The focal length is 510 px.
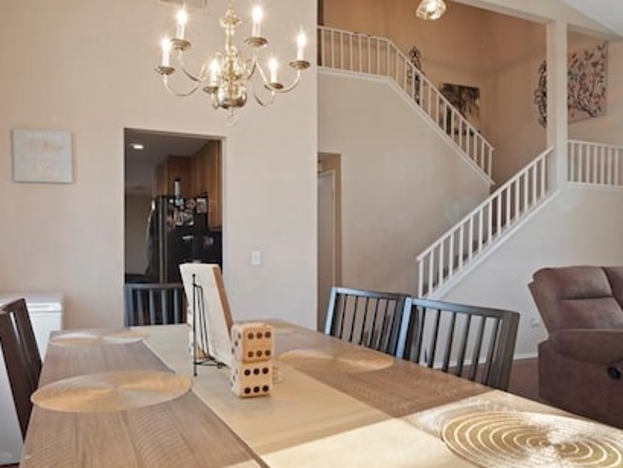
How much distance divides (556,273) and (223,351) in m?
3.19

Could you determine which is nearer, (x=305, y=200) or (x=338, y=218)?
(x=305, y=200)

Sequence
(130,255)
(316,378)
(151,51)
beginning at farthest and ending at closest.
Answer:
(130,255)
(151,51)
(316,378)

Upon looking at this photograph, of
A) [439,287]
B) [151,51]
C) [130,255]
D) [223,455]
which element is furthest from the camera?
[130,255]

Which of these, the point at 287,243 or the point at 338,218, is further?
the point at 338,218

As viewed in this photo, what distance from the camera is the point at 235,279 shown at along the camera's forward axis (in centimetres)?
392

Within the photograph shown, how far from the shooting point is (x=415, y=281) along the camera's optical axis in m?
6.30

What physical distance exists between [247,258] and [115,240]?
985 millimetres

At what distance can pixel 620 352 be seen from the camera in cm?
319

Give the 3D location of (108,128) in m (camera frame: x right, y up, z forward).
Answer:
(-1.43, 0.74, 3.59)

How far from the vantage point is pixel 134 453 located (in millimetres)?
934

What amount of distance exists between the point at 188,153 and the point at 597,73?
5356 millimetres

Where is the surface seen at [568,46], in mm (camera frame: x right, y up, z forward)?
(3535, 2570, 7207)

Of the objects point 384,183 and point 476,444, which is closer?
point 476,444

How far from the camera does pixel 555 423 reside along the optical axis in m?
1.10

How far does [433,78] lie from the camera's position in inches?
305

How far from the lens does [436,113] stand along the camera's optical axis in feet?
22.8

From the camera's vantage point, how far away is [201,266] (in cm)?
150

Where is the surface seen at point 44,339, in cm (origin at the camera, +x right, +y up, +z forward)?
(-152, -60, 285)

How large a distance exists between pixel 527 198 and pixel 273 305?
141 inches

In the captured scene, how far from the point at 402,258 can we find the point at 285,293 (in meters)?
2.56

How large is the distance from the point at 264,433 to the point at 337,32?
5996 mm

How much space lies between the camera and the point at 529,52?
293 inches
